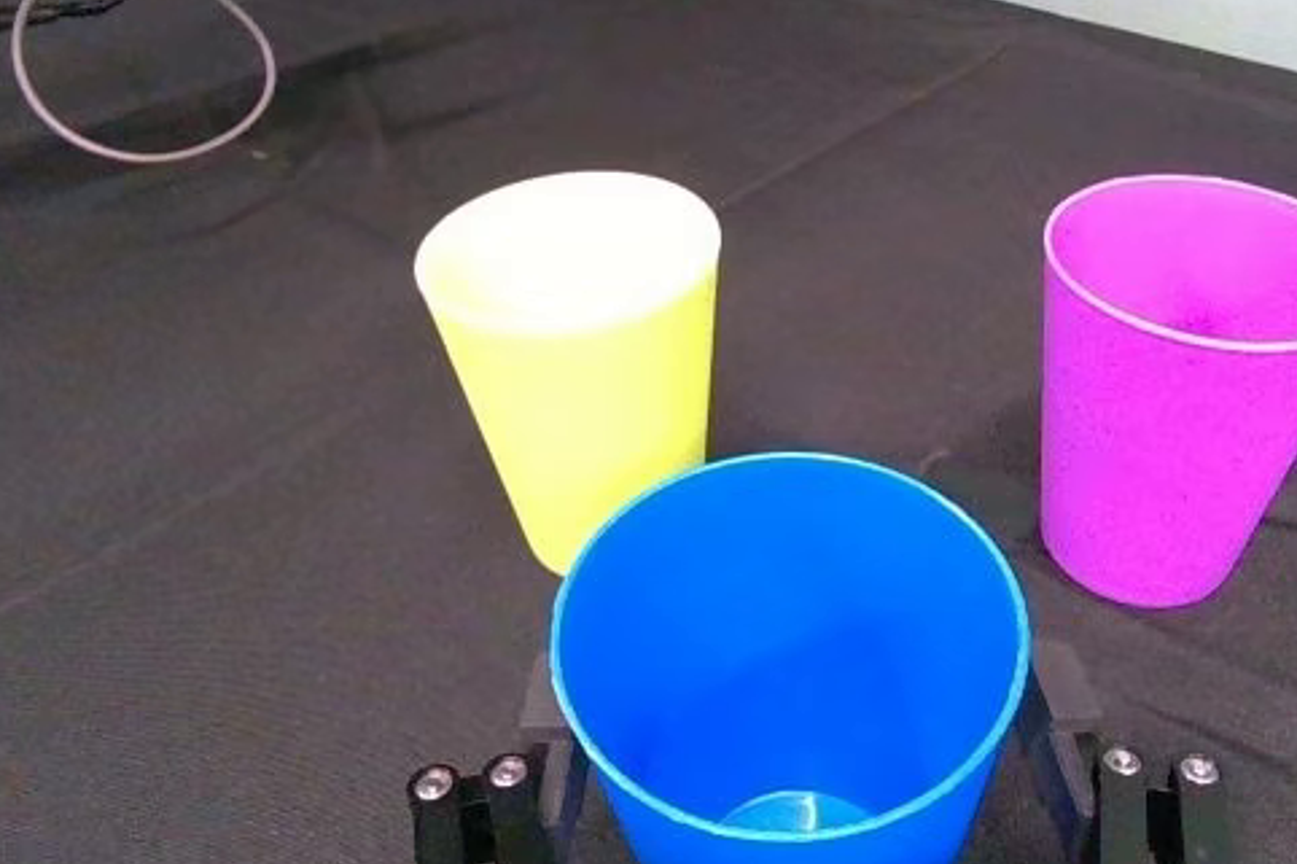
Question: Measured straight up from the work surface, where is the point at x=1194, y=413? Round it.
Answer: 0.07 m

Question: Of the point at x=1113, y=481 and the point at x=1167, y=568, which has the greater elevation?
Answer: the point at x=1113, y=481

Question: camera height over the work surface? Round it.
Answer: 0.20 m

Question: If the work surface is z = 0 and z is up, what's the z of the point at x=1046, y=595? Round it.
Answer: 0.00 m

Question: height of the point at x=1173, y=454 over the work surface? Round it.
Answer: 0.05 m

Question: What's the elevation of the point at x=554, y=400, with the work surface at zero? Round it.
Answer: 0.07 m

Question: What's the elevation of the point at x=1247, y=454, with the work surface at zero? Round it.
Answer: 0.06 m

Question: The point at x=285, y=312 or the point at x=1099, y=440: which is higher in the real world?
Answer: the point at x=1099, y=440

